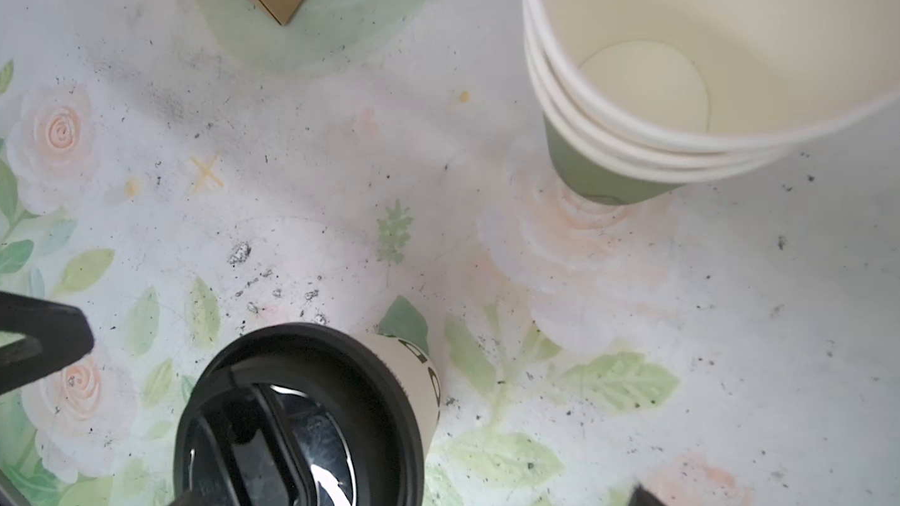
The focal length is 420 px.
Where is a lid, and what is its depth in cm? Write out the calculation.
Pixel: (299, 468)
Opposite edges: (174, 445), (423, 490)
Size in the image = sqrt((423 - 174)**2 + (490 - 445)**2) = 253 px
Actual size ~ 7.9 cm
Depth = focal length * actual size / size in the image = 420 * 7.9 / 253 = 13.1 cm
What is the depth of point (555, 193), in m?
0.228
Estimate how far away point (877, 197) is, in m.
0.192
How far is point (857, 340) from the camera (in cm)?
19.2
